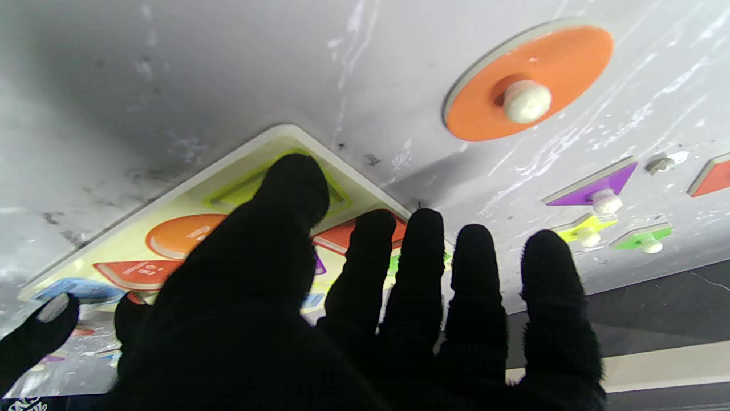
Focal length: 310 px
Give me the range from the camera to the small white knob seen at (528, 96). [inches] 3.7
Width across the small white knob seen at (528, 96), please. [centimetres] 1.4
